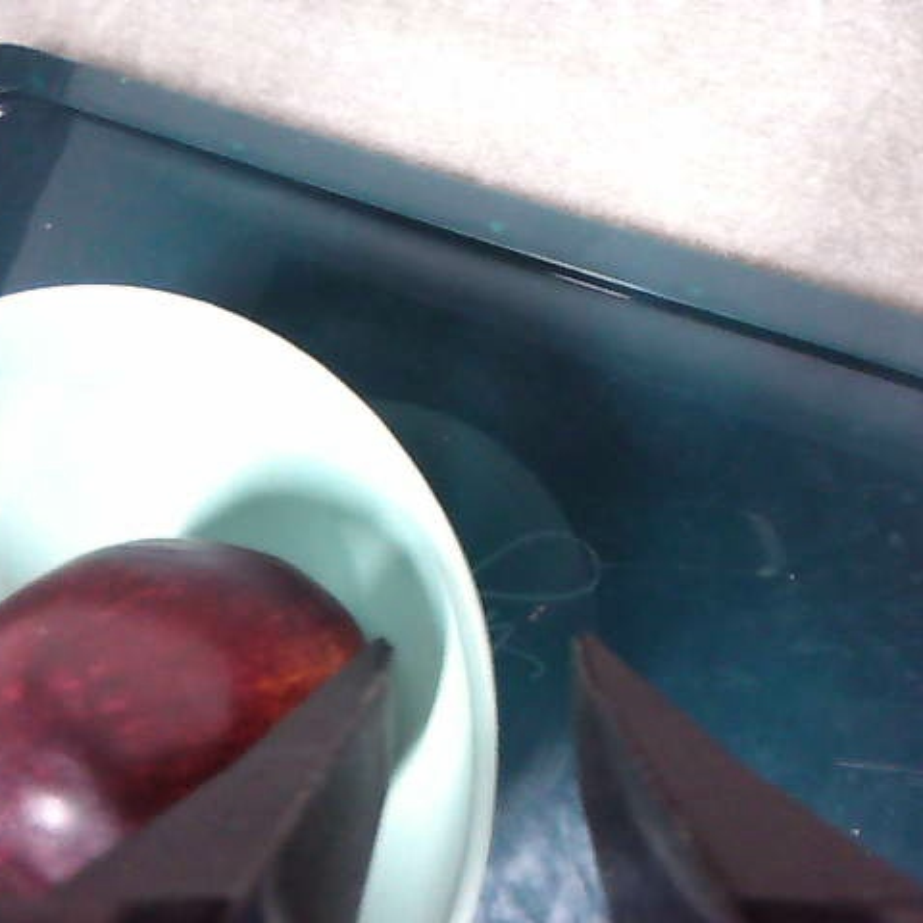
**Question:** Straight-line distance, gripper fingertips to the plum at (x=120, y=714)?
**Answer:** 1.9 in

